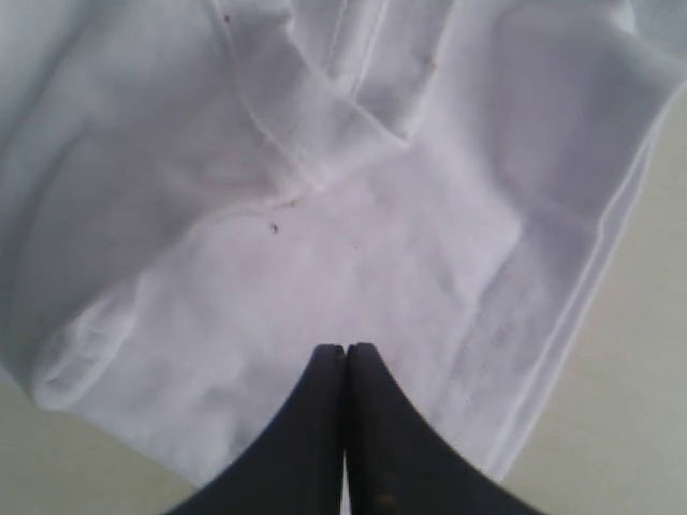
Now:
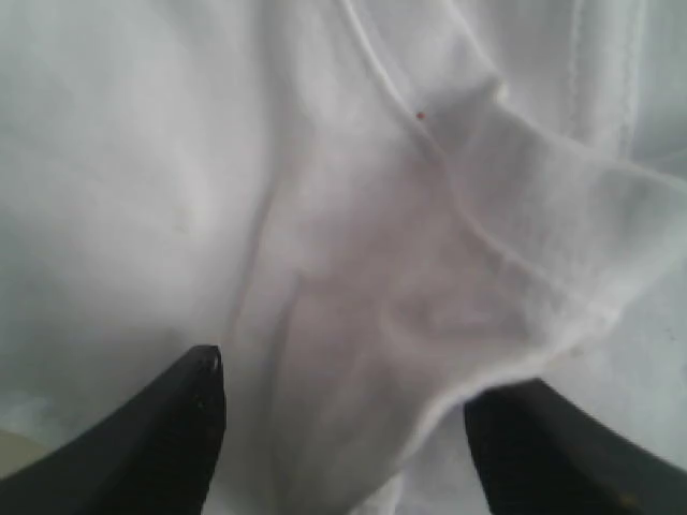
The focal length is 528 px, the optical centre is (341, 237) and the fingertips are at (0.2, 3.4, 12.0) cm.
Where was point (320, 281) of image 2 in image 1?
[105, 130]
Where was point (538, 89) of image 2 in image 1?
[313, 32]
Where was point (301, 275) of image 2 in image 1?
[87, 121]
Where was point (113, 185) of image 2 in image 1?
out of view
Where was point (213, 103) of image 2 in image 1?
out of view
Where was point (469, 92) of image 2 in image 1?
[267, 16]
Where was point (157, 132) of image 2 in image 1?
out of view
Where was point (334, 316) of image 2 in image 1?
[112, 159]
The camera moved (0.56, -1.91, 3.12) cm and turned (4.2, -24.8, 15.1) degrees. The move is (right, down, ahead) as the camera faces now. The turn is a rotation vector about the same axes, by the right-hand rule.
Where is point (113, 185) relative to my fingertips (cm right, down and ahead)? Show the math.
Match in image 1: out of view, so can't triangulate
Depth ~ 14.8 cm
Right of the camera = (x - centre x) * depth / focal length = (113 - 341) * 14.8 / 528 = -6.4 cm
Down from the camera = (y - centre y) * depth / focal length = (185 - 237) * 14.8 / 528 = -1.5 cm
From the fingertips = (right, down, depth) - fingertips = (-6.4, -1.5, 14.8) - (0.2, 3.4, 12.0) = (-6.6, -4.9, 2.8) cm
If I closed now, would that point be between the fingertips? no
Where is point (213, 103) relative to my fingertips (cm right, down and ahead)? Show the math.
Match in image 1: out of view, so can't triangulate
Depth ~ 14.0 cm
Right of the camera = (x - centre x) * depth / focal length = (213 - 341) * 14.0 / 528 = -3.4 cm
Down from the camera = (y - centre y) * depth / focal length = (103 - 237) * 14.0 / 528 = -3.6 cm
From the fingertips = (right, down, depth) - fingertips = (-3.4, -3.6, 14.0) - (0.2, 3.4, 12.0) = (-3.6, -7.0, 2.0) cm
If I closed now, would that point be between the fingertips? no
